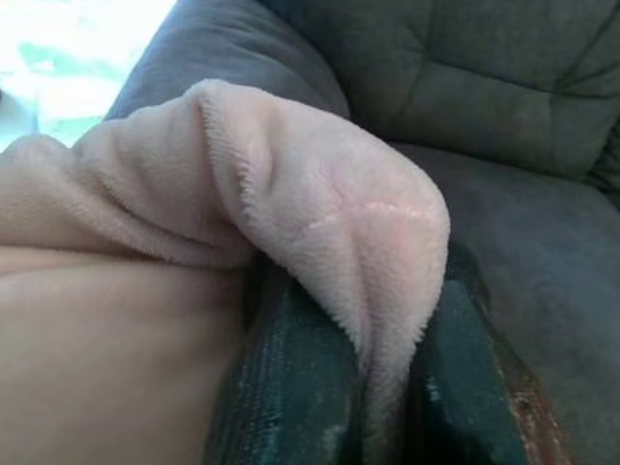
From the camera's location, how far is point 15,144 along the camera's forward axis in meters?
0.108

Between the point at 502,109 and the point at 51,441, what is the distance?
813 mm

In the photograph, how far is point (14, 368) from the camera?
92 mm

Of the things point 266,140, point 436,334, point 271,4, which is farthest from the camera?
point 271,4

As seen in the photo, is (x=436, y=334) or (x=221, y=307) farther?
(x=221, y=307)

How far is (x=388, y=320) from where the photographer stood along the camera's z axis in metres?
0.062

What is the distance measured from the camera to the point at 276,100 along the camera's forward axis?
0.093 m

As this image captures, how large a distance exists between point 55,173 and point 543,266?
634mm

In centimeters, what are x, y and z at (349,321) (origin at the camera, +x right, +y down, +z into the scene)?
(0.5, 1.0, 6.2)

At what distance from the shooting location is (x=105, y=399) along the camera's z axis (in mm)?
91

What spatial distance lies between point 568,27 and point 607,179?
0.903 ft

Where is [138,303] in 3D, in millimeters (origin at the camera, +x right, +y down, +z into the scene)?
(-31, 13, 100)

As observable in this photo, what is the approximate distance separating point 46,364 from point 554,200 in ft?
2.669

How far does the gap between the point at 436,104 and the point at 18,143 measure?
2.408ft

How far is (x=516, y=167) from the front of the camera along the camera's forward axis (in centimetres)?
84.6

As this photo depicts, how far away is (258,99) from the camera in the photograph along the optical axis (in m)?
0.091

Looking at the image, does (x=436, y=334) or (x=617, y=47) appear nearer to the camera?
(x=436, y=334)

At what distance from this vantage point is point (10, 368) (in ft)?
0.301

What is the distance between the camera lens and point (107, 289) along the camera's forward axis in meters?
0.100

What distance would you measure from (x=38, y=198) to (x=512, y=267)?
1.954 ft

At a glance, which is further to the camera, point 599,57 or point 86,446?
point 599,57

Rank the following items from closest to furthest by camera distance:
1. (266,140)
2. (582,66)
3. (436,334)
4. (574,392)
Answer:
(436,334)
(266,140)
(574,392)
(582,66)

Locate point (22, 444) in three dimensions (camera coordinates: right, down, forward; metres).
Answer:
(-0.045, 0.033, 0.086)
